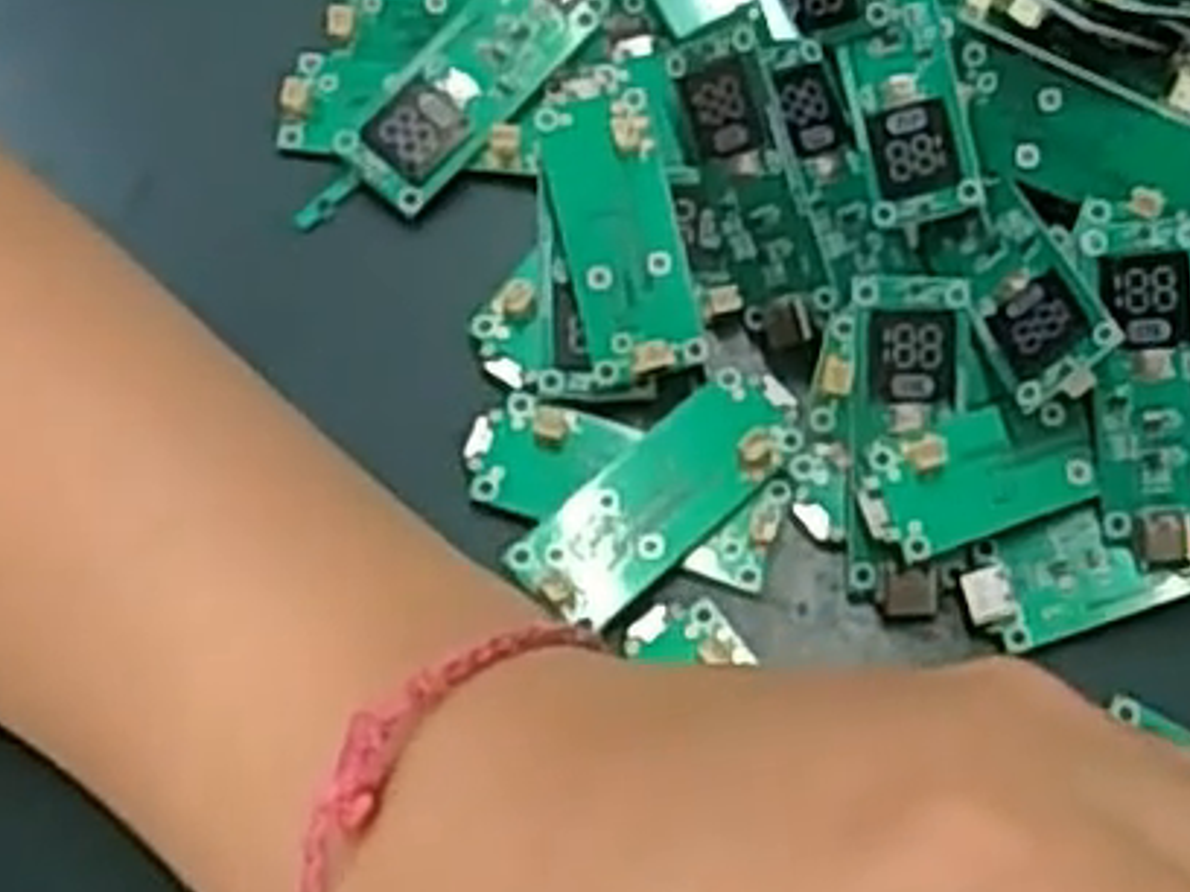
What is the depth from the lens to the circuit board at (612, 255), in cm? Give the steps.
Edges: (583, 97), (653, 373)
Real size across the view ≈ 4.6 cm
Apparent size = √((653 - 583)² + (373 - 97)²) = 285 px
Focal length ≈ 1750 px
Distance = focal length × real size / apparent size = 1750 × 4.6 / 285 = 28.2 cm
